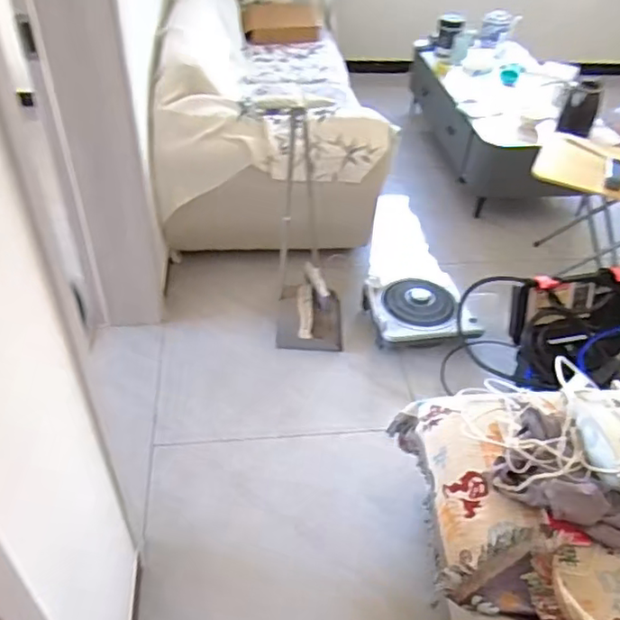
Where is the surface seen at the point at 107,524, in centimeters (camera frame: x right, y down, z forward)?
(-38.1, 40.3, 111.6)

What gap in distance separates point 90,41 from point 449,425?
125.2 centimetres

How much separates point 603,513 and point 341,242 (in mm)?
1260

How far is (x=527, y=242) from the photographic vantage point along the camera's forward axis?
8.635ft

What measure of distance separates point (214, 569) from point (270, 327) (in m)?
0.797

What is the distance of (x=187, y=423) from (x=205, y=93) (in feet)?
3.687

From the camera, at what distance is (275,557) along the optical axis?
1.505 meters

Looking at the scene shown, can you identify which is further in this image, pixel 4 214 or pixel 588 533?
pixel 588 533

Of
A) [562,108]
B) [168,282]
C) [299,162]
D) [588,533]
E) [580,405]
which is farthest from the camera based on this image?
[562,108]

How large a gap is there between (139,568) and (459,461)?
0.802 metres

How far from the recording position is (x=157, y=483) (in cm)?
161.3

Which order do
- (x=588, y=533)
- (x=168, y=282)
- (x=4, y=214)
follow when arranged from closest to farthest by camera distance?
(x=4, y=214), (x=588, y=533), (x=168, y=282)

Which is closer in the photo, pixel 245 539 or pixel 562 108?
pixel 245 539

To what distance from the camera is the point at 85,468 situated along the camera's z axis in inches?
40.32

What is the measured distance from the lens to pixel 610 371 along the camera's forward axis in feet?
5.915

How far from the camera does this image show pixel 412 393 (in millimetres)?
1896

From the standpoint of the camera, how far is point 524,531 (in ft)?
3.718

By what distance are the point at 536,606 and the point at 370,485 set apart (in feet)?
2.082

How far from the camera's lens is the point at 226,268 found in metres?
2.159

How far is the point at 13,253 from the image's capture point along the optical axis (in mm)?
778

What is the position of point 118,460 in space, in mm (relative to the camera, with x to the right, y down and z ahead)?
(-528, 416, 1633)

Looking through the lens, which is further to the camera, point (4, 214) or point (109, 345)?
point (109, 345)

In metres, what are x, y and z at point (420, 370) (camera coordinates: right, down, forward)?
(0.365, 0.201, 1.961)
